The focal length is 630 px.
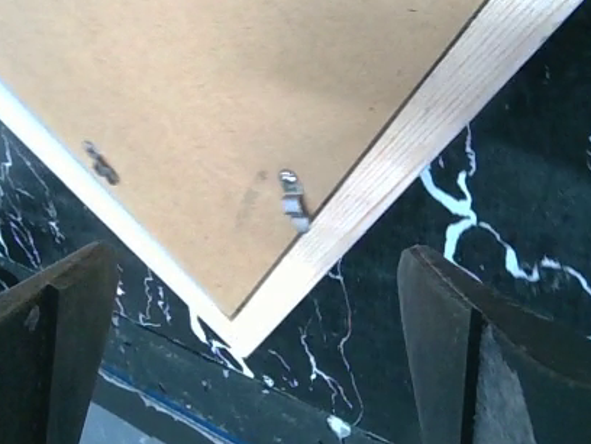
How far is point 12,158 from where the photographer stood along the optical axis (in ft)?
1.174

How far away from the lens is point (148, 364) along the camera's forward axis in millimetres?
405

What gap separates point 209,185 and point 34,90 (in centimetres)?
10.8

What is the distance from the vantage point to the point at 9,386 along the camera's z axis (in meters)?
0.092

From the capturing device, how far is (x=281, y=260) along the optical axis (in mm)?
251

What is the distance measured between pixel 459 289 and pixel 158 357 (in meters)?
0.310

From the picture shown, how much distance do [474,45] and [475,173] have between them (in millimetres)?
42

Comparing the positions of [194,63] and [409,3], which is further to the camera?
[194,63]

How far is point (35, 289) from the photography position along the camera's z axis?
0.109 m

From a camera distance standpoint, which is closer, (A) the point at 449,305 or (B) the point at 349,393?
(A) the point at 449,305

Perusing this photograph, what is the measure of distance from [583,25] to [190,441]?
364 mm

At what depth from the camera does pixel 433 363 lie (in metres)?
0.118

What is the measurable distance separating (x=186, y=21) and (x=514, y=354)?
6.58 inches

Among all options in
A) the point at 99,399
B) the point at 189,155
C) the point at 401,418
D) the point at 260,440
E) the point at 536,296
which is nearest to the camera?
the point at 536,296

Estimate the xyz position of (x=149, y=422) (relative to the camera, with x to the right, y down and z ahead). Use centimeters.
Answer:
(-10.3, 14.1, 45.0)

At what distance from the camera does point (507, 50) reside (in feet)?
0.509

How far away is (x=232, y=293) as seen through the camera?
0.283 metres

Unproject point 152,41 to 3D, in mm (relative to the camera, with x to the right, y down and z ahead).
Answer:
(-52, -66, 224)

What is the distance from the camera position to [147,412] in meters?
0.444

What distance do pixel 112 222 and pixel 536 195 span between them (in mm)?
205

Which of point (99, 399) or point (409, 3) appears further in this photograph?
point (99, 399)

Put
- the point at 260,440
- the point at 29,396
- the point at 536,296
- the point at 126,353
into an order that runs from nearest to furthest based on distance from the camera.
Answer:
the point at 29,396 < the point at 536,296 < the point at 260,440 < the point at 126,353

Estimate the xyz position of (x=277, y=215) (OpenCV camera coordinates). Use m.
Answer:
(-0.007, -0.003, 0.237)
